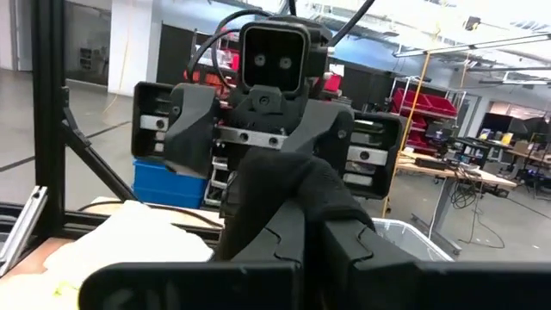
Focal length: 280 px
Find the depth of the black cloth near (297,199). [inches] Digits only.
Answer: 4
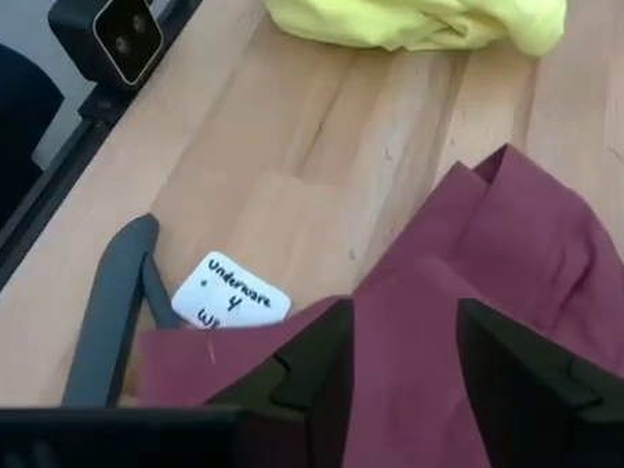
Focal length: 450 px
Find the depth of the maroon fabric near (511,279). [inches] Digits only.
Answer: 8
